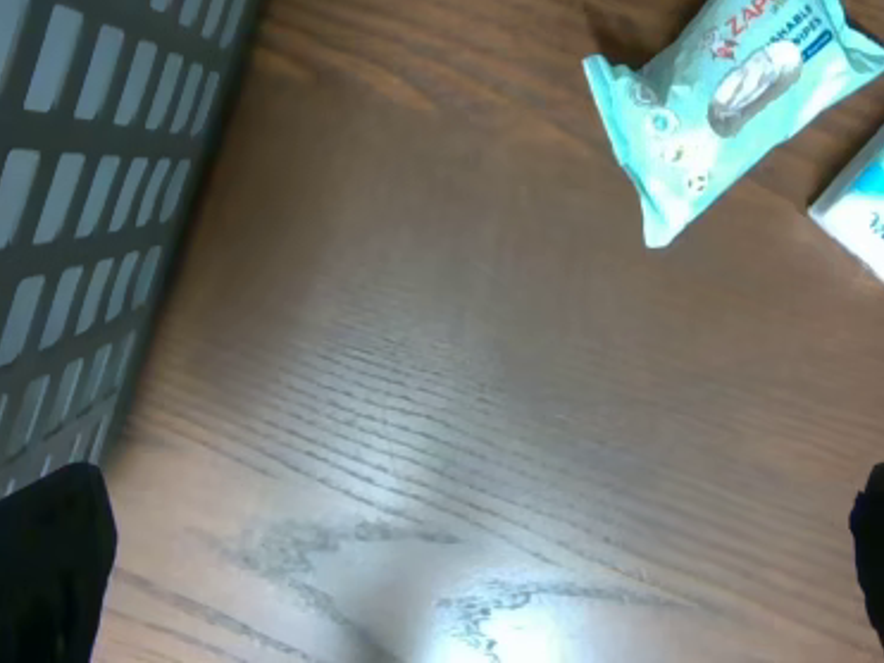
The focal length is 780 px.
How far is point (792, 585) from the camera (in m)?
0.340
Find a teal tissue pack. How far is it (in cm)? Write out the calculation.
Position in the image: (768, 58)
Edge pixels: (618, 157), (840, 4)
Size in pixels = √((840 − 618)² + (157 − 4)²) = 270 px
Real size ≈ 10.3 cm
Distance from the camera = focal length × real size ÷ size in pixels = 780 × 10.3 ÷ 270 = 29.8 cm
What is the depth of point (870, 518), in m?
0.088
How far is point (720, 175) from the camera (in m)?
0.308
